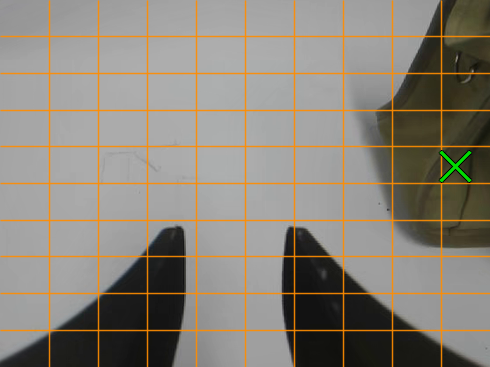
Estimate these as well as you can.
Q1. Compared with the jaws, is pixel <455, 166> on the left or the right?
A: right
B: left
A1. A: right

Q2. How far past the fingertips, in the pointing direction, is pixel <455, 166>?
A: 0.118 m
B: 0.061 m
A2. A: 0.118 m

